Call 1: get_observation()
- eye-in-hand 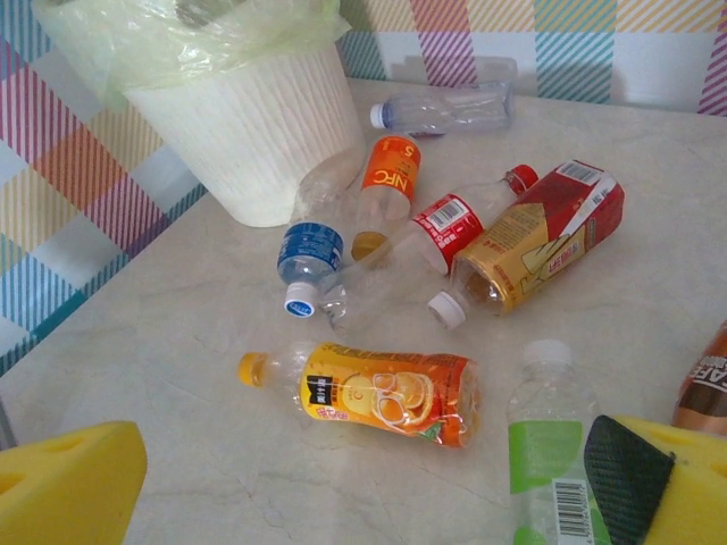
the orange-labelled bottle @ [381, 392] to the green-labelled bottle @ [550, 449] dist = 114 mm.
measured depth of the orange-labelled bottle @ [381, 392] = 317 mm.
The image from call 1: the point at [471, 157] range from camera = 535 mm.
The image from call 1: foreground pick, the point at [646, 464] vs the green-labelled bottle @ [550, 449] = The point at [646, 464].
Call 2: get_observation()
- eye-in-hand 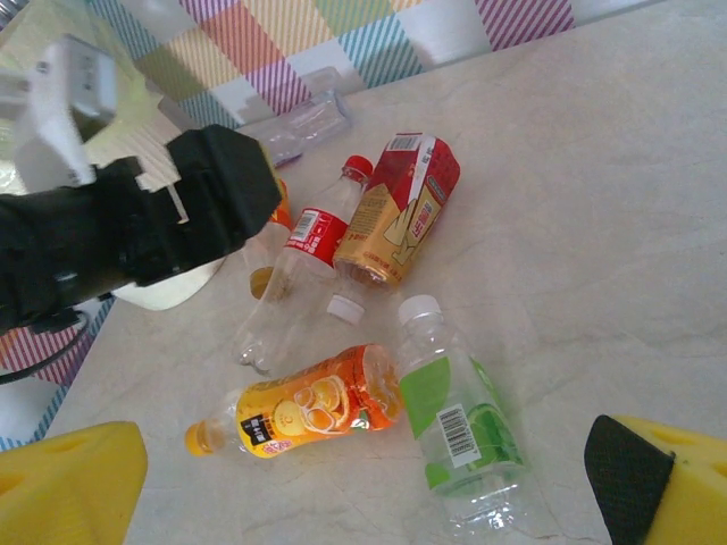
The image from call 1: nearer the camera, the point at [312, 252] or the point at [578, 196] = The point at [578, 196].
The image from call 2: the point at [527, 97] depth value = 444 mm.
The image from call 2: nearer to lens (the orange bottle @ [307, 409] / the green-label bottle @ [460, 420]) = The green-label bottle.
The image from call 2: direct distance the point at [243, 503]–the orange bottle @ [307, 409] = 133 mm.
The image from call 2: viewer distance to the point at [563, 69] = 435 mm.
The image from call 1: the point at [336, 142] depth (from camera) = 535 mm.
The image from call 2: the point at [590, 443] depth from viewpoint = 92 mm.
